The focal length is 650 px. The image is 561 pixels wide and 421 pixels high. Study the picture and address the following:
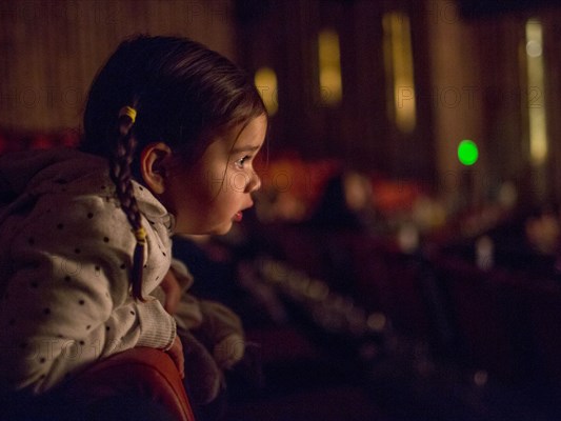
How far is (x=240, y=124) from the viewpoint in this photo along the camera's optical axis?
35.2 inches

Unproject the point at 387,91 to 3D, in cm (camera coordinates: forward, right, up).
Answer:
(684, 114, 127)

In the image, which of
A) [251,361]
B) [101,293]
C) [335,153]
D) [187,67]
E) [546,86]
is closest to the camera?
[101,293]

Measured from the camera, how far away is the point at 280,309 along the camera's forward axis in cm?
351

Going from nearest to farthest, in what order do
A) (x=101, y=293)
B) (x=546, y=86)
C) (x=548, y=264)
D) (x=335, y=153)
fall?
(x=101, y=293) < (x=548, y=264) < (x=546, y=86) < (x=335, y=153)

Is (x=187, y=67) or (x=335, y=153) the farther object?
(x=335, y=153)

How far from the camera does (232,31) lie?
7.87 m

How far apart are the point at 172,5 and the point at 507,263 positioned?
5476mm

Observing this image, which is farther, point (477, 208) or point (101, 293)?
point (477, 208)

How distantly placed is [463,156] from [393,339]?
3.46 metres

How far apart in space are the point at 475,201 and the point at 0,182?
5941mm

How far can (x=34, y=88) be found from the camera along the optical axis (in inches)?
254

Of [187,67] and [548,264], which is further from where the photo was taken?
[548,264]

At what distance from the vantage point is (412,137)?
21.8 ft

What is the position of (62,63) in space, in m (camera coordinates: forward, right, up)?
(6.49, -2.18, 1.47)

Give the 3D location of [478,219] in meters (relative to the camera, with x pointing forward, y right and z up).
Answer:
(5.50, 1.69, -0.08)

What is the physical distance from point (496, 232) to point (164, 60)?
4.47m

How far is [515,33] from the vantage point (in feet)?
20.3

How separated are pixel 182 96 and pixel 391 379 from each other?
247 centimetres

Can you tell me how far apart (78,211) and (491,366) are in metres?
2.12

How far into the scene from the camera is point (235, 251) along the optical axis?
13.3 feet

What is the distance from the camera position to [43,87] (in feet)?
21.1

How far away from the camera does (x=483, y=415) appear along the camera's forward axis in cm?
253
